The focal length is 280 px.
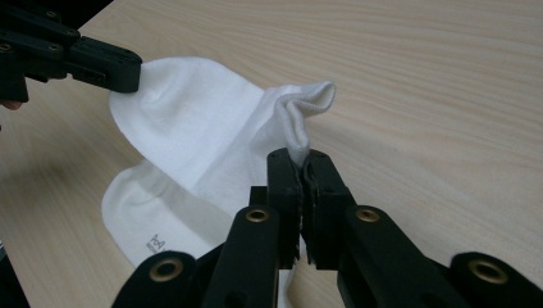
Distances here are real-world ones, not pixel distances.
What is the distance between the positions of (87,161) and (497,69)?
0.35 m

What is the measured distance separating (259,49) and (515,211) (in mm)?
238

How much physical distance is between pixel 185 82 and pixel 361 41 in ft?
0.53

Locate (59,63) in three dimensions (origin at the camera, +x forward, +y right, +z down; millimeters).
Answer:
(173, -132, -56)

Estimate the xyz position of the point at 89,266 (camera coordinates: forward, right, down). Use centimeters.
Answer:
(20.8, -13.7, 8.5)

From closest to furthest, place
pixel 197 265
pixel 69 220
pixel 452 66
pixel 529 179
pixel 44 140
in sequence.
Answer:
pixel 197 265 → pixel 529 179 → pixel 452 66 → pixel 69 220 → pixel 44 140

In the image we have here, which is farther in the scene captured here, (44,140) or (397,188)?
(44,140)

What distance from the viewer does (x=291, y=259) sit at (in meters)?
0.08

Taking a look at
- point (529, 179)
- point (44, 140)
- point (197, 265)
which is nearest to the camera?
point (197, 265)

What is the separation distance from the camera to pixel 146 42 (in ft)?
1.14

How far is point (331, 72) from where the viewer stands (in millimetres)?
241

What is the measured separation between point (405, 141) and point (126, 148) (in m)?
0.24

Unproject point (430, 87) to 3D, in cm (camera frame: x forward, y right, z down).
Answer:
(20.7, 12.0, -4.9)

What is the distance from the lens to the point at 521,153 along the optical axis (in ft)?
0.55

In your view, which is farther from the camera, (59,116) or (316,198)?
(59,116)

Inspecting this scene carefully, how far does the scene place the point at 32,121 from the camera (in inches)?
12.90

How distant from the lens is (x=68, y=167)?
27.0 centimetres

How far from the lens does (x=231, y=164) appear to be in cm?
16.0

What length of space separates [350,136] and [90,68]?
0.18 metres

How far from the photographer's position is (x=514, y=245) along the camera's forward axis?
0.480 ft

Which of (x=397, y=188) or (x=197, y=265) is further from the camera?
(x=397, y=188)

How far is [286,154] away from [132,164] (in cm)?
19.6

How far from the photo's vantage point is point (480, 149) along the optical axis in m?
0.18
